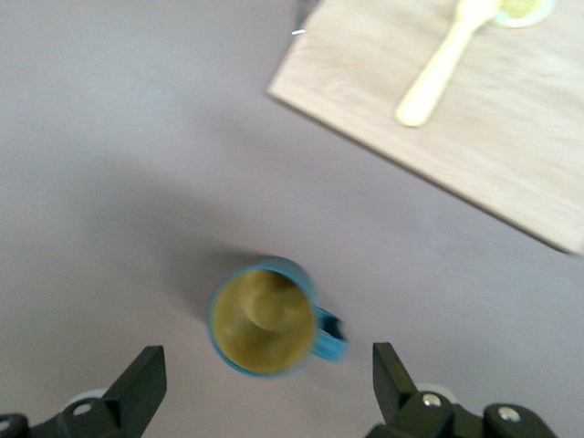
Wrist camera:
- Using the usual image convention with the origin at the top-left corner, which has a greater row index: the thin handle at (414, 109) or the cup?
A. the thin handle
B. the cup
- B
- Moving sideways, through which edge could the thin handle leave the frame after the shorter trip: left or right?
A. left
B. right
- B
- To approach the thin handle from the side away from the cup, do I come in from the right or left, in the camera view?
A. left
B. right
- B
